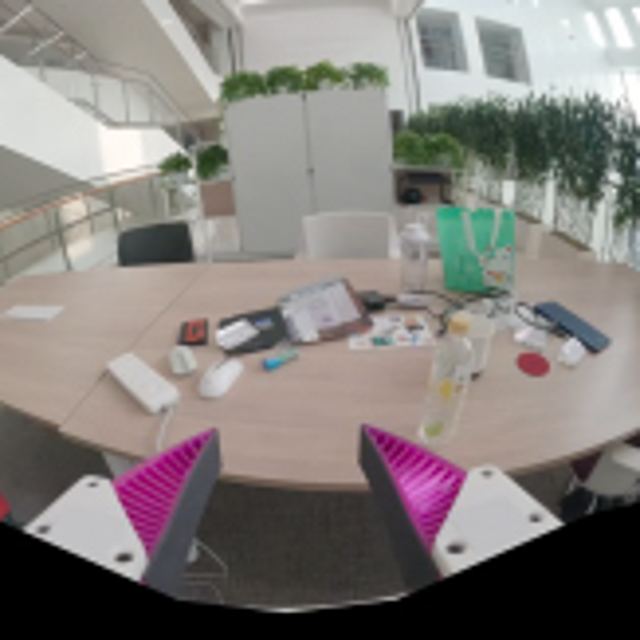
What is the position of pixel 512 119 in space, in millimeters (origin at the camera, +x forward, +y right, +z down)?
(3226, 2495, -2421)

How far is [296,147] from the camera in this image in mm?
3016

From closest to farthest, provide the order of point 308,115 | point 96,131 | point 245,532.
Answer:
point 245,532 → point 308,115 → point 96,131

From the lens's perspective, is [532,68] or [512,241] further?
[532,68]

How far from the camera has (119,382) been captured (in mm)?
697

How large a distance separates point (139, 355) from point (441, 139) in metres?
3.343

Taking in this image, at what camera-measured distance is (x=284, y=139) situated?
298.1cm

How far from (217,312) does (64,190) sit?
3.883m

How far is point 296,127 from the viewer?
293.0cm

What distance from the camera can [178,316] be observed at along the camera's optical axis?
0.996 metres

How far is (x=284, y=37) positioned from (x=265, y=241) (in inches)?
286.45

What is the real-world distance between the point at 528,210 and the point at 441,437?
13.939ft

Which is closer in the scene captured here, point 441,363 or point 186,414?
point 441,363

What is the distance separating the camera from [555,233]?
2933 mm

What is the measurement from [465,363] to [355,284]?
0.708 m

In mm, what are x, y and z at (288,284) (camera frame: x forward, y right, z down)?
(1152, -105, -119)

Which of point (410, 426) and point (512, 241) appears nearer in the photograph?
point (410, 426)

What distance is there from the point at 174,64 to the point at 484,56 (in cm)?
733.1

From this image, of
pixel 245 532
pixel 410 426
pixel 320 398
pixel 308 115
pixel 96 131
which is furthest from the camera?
pixel 96 131

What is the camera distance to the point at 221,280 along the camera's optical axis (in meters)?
1.231

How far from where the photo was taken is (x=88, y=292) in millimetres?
1246

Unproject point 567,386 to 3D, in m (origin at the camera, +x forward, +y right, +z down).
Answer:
(0.586, 0.542, 0.152)

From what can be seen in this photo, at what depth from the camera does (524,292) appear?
3.254 feet
